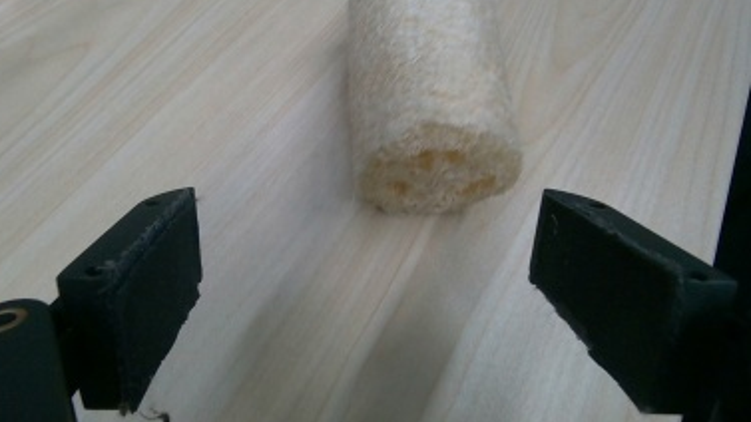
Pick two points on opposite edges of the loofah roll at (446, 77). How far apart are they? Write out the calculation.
Actual size: about 4.4 cm
Edges: (349, 84), (504, 73)
Size in the image = sqrt((504 - 349)^2 + (84 - 73)^2) = 155 px
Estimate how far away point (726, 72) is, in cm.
17.7
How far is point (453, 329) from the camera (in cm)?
12.6
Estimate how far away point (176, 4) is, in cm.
18.7
